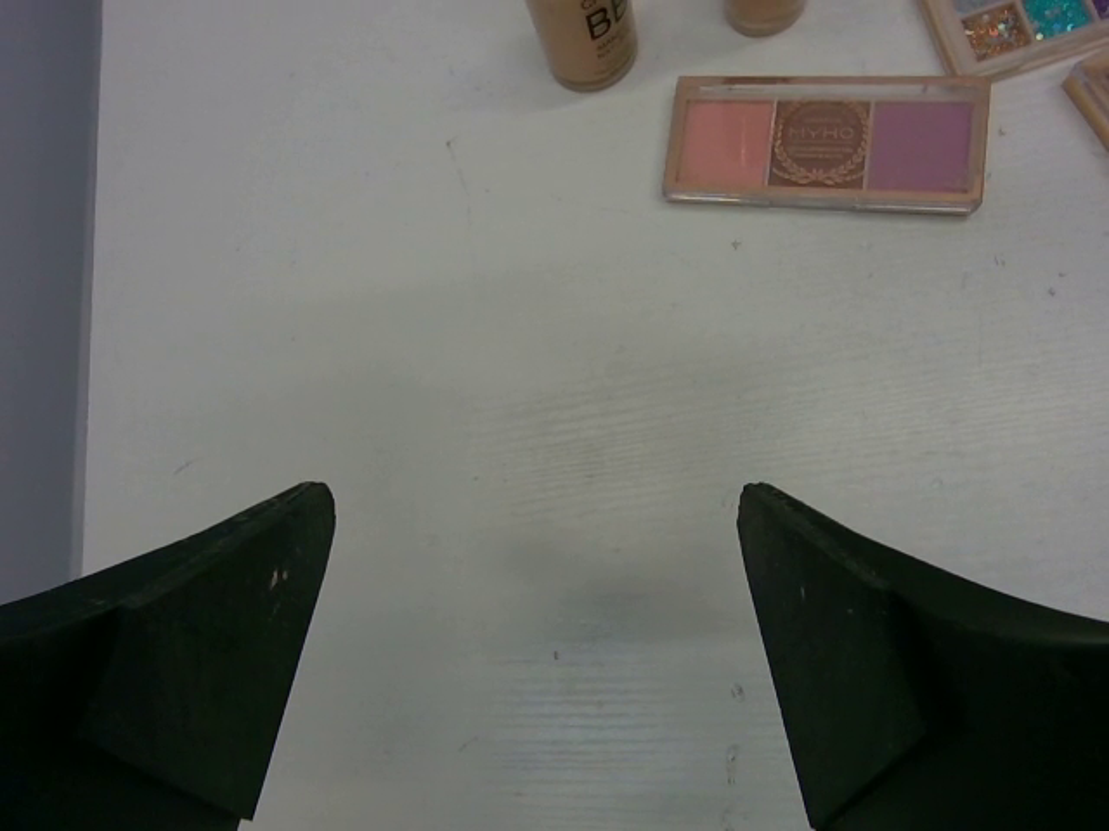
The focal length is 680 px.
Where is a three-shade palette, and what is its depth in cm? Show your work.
Location: (827, 142)
Edge pixels: (671, 144), (985, 146)
Apparent size = √((985 − 671)² + (146 − 144)²) = 314 px
Actual size ≈ 10.4 cm
Distance from the camera = focal length × actual size ÷ apparent size = 680 × 10.4 ÷ 314 = 22.5 cm
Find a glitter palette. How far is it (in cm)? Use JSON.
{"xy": [1023, 28], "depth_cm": 22.7}
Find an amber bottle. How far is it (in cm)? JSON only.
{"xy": [586, 38], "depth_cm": 23.7}
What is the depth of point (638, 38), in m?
0.264
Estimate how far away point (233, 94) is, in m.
0.308
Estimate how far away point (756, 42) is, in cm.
25.3
